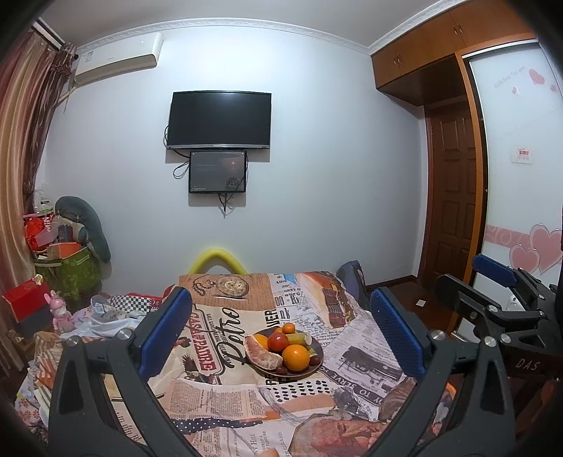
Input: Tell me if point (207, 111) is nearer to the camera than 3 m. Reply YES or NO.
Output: YES
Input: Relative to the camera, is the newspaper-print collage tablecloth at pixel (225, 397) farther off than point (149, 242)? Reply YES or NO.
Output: NO
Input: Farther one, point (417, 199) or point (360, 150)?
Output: Point (417, 199)
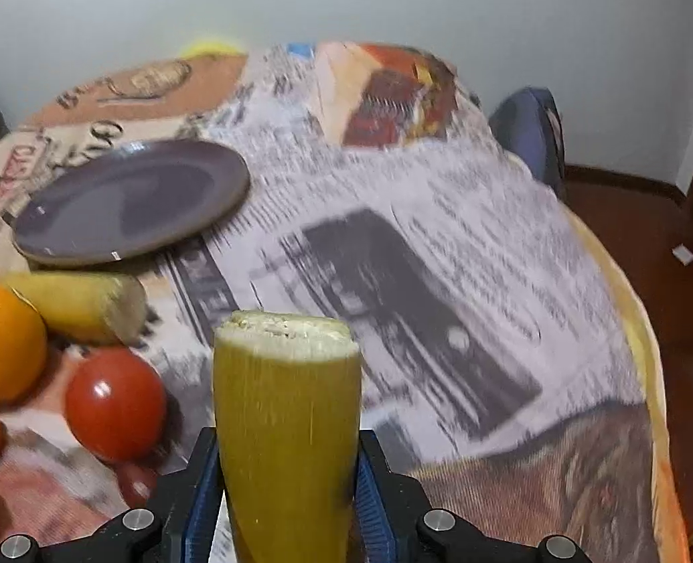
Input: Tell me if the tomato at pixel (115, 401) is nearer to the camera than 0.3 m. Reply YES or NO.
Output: YES
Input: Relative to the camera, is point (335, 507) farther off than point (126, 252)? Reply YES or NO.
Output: NO
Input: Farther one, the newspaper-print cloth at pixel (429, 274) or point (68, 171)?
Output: Point (68, 171)
